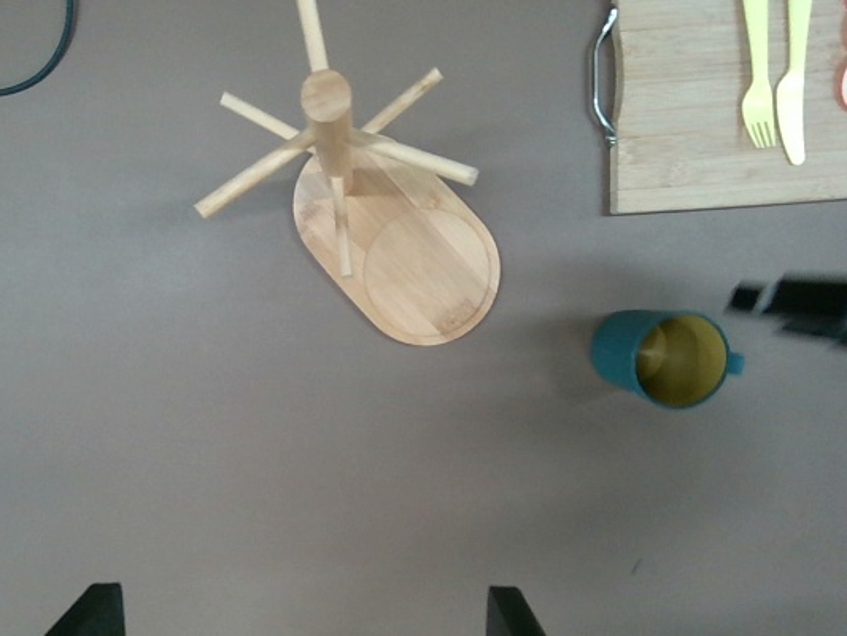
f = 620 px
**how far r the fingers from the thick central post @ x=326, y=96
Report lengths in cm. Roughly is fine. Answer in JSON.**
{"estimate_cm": 24}

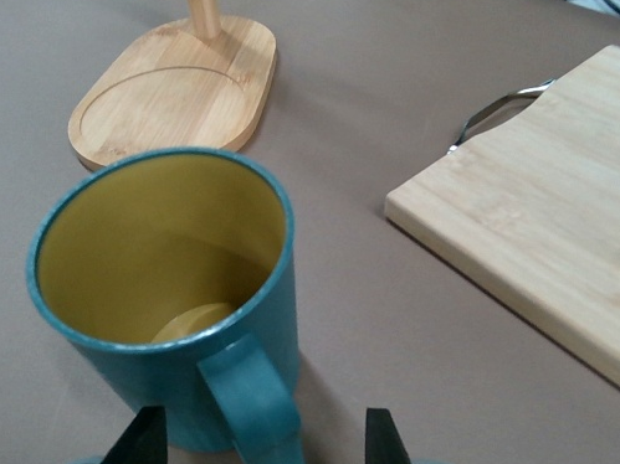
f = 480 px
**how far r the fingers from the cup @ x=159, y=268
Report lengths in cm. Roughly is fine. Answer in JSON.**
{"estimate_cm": 9}

